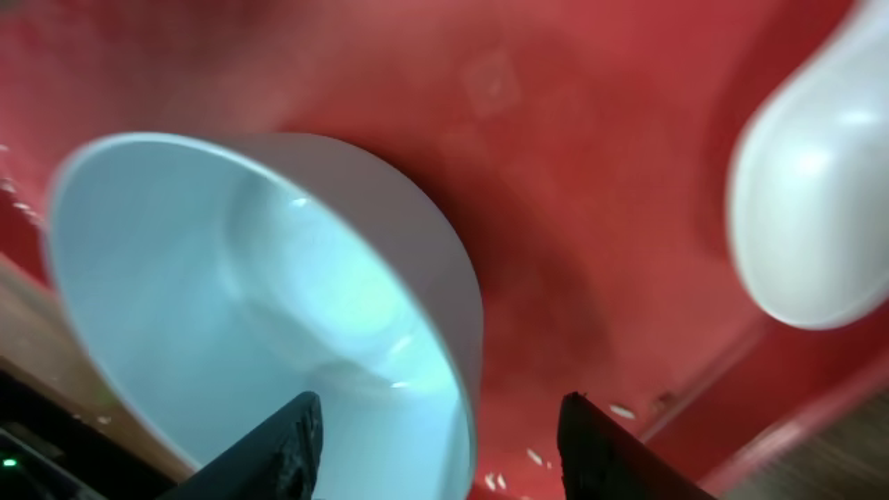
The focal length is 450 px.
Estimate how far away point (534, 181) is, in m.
0.111
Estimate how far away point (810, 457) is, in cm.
12.2
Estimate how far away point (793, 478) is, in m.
0.127
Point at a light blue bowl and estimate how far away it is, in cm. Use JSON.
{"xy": [266, 306], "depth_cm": 16.0}
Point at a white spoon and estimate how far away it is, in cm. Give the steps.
Location: (813, 209)
Opposite edges: (807, 64), (807, 329)
Size in the image = 329 - 64 = 265 px
Real size: about 5.2 cm
Depth = focal length * real size / size in the image = 450 * 5.2 / 265 = 8.8 cm
